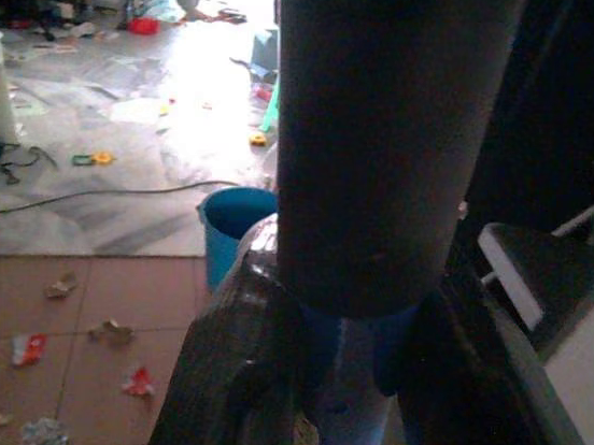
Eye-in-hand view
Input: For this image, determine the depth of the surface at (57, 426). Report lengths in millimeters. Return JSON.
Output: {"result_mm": 845}
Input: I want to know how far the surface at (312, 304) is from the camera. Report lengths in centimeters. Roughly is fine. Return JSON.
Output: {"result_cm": 6}
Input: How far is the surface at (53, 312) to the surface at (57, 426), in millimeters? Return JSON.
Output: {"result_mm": 292}
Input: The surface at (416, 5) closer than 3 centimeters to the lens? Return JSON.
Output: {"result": false}
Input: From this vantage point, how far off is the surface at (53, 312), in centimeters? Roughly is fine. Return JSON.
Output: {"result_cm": 105}
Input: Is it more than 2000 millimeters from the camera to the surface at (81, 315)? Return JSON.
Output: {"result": false}
